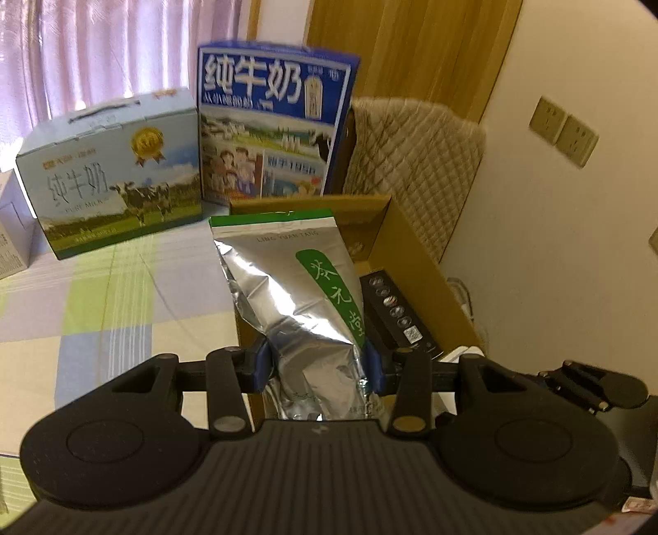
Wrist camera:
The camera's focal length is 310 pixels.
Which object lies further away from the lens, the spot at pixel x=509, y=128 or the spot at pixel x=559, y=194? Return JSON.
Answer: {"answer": "spot at pixel x=509, y=128"}
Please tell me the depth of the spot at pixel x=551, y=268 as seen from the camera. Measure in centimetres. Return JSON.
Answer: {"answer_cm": 56.7}
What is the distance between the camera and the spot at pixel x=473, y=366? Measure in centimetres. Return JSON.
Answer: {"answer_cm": 8.6}
